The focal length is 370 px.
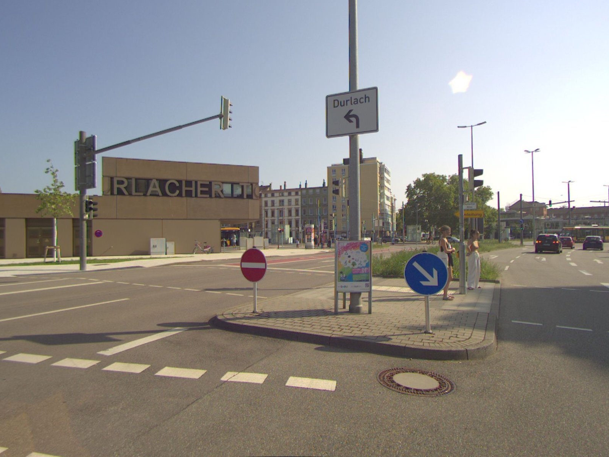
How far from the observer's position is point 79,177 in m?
16.8

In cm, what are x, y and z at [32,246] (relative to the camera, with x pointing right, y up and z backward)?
(-2020, -130, -2685)

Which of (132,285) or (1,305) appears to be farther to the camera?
(132,285)

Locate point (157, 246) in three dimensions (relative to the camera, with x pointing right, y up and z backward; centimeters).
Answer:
(-1191, -140, -2974)

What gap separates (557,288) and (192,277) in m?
11.0

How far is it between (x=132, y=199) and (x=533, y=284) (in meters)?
27.6

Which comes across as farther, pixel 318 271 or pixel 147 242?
pixel 147 242

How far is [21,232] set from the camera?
2635 cm

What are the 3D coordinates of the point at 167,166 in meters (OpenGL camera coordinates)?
(-11.43, 4.96, -30.69)

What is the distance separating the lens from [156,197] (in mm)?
30271

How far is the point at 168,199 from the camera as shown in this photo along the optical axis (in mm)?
30673

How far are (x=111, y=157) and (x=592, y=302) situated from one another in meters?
30.4

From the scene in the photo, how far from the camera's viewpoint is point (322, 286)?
1058cm

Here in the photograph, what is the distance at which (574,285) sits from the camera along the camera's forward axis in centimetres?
1170

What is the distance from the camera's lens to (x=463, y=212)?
17.6 meters

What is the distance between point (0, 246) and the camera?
2602 cm

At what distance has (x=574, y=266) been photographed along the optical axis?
60.8ft

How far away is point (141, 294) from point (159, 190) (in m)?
23.6

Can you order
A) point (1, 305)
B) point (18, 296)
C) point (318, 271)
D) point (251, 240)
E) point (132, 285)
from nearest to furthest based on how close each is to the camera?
1. point (1, 305)
2. point (18, 296)
3. point (132, 285)
4. point (318, 271)
5. point (251, 240)

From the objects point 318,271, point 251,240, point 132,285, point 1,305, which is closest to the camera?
point 1,305

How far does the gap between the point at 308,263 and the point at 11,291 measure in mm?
12717

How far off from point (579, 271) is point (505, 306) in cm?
1061

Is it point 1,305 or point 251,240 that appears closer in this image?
point 1,305
